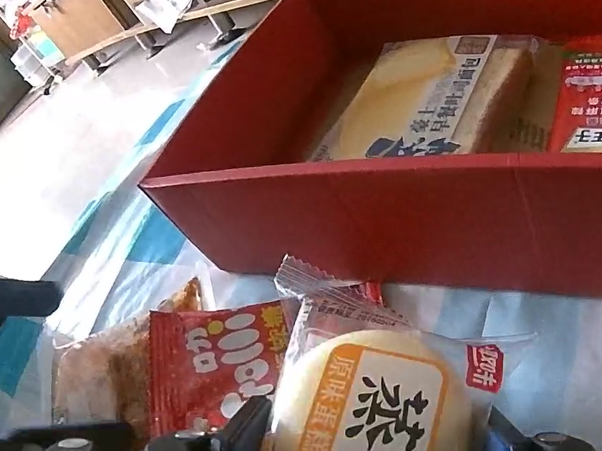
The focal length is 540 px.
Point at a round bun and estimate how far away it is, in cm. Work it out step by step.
Position in the image: (371, 413)
Edge pixels: (275, 421), (472, 431)
Size in pixels = √((472 - 275)² + (431 - 421)²) = 197 px
Physical size ≈ 4.6 cm
Distance from the camera = focal length · physical size / size in pixels = 540 · 4.6 / 197 = 12.6 cm
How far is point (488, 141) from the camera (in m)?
0.228
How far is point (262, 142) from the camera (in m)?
0.285
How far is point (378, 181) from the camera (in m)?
0.168
